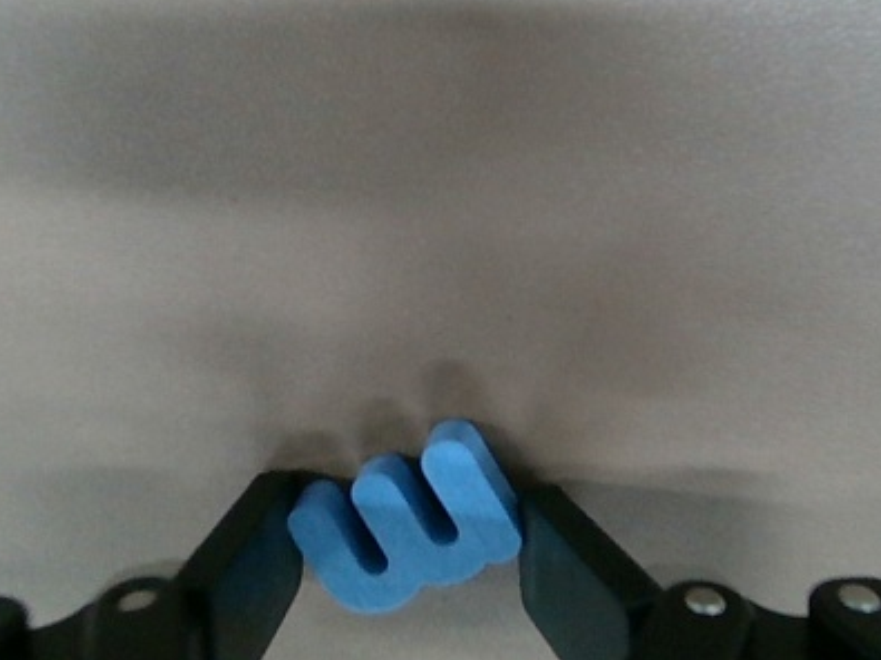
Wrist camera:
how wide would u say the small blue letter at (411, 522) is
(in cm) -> 2.4
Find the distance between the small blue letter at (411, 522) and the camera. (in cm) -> 14.1
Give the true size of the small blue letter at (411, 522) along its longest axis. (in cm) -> 3.6
